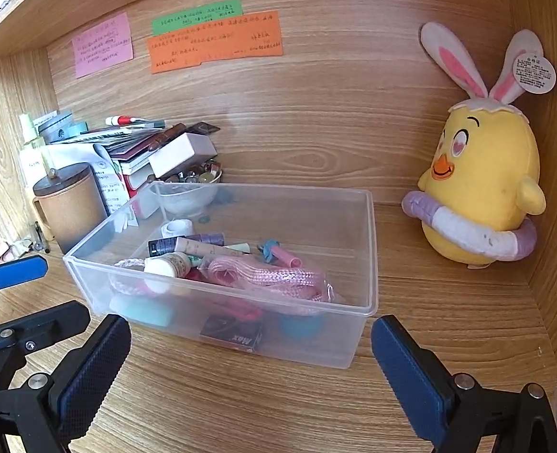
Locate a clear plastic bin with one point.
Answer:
(372, 254)

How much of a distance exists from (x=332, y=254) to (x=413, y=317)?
11.6 centimetres

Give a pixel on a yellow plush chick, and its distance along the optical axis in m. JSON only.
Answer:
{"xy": [484, 187], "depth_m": 0.218}

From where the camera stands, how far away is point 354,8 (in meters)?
0.286

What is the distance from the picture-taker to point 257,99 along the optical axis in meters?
0.383

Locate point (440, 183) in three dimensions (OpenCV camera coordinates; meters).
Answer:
(0.164, -0.044, 0.265)

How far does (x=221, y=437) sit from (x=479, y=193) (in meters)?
0.285

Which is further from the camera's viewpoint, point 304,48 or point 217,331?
point 304,48

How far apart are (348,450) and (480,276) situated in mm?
234

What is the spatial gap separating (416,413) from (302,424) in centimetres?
13.1

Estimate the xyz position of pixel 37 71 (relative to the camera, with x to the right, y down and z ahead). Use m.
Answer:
(-0.458, -0.314, 0.372)

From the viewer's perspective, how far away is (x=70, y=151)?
0.333m

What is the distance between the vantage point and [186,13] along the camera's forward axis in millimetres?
327

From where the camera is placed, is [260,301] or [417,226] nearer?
[260,301]

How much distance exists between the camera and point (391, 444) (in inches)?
5.74

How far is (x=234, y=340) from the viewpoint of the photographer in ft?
0.703

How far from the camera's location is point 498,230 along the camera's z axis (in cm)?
21.7

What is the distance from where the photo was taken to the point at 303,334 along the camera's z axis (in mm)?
187

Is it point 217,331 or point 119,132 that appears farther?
point 119,132
